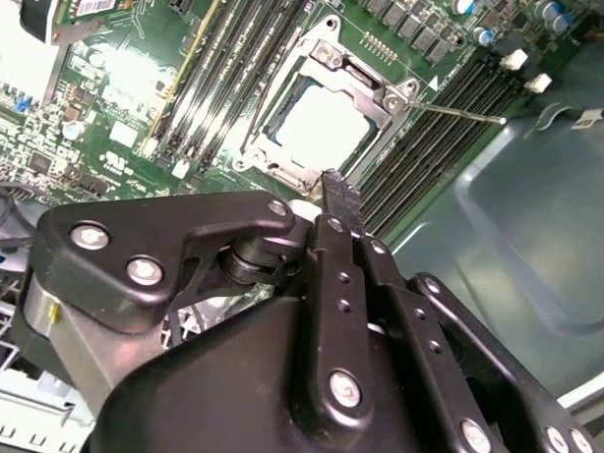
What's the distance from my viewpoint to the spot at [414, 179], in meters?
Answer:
0.25
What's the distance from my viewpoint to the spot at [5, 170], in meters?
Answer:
0.24
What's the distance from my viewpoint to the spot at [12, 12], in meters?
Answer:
0.19
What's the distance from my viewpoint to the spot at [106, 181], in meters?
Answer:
0.24
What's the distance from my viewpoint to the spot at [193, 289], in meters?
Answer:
0.10
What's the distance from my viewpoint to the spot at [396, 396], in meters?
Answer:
0.08
